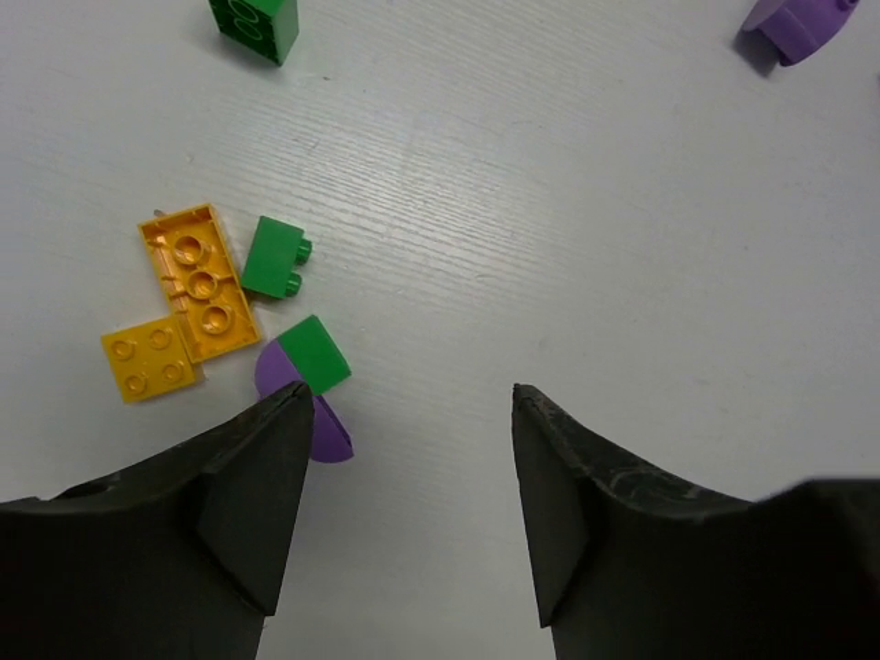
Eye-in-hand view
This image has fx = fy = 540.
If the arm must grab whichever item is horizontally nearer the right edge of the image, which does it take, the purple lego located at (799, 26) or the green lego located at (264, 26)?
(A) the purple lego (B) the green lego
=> A
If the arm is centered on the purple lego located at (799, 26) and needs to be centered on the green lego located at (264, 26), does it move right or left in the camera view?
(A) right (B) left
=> B
